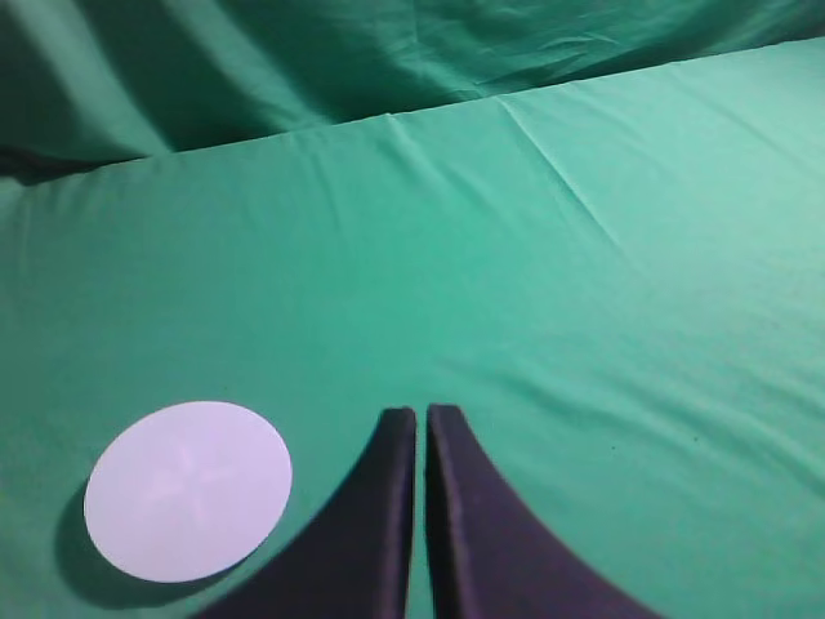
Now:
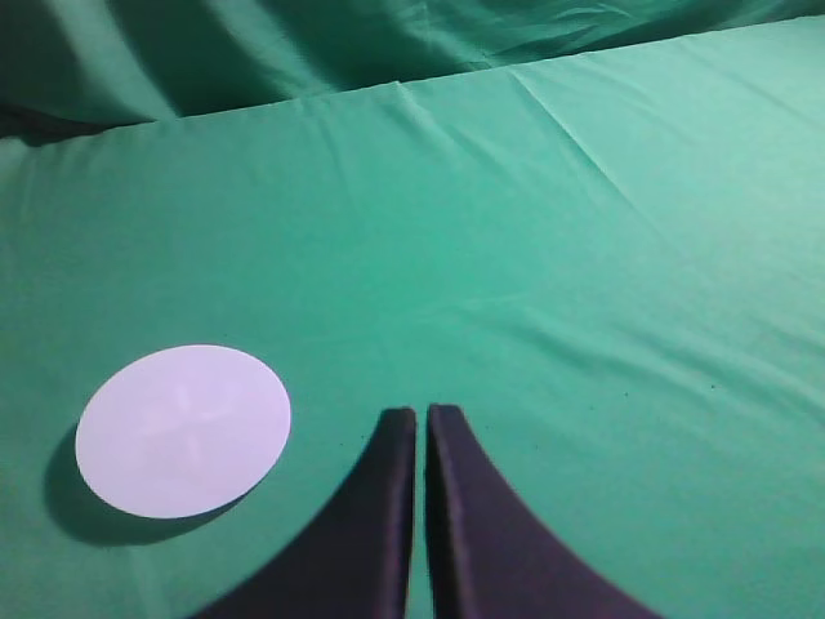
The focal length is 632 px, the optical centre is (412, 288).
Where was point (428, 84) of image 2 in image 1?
[419, 116]
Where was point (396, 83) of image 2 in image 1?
[387, 115]
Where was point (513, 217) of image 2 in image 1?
[504, 260]
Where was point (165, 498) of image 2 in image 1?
[172, 562]
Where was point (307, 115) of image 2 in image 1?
[300, 149]
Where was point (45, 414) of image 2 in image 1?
[52, 474]
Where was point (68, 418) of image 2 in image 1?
[77, 476]
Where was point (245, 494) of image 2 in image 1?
[249, 554]
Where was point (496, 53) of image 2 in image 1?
[487, 82]
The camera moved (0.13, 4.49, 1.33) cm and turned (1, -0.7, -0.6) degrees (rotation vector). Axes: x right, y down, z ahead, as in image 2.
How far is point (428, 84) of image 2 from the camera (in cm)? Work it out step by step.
Match in image 1: (419, 116)
Lens distortion: small
With the camera's turn undone = (419, 116) rotated by (-1, 0.7, 0.6) degrees = (428, 128)
Parallax in y = 128 - 84 = 44 px
Pixels from centre = 128 - 288 = -160 px
Depth = (focal length · move down - pixels from centre · move ahead) / parallax = (632 · 4.49 - (-160) · 1.33) / 44 = (2837.68 - (-212.8)) / 44 = 3050.48 / 44 = 69.3 cm
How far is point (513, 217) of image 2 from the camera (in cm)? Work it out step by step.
Match in image 1: (504, 260)
Lens distortion: small
With the camera's turn undone = (504, 260) rotated by (-1, 0.7, 0.6) degrees = (512, 272)
Parallax in y = 272 - 217 = 55 px
Pixels from centre = 272 - 288 = -16 px
Depth = (focal length · move down - pixels from centre · move ahead) / parallax = (632 · 4.49 - (-16) · 1.33) / 55 = (2837.68 - (-21.28)) / 55 = 2858.96 / 55 = 52.0 cm
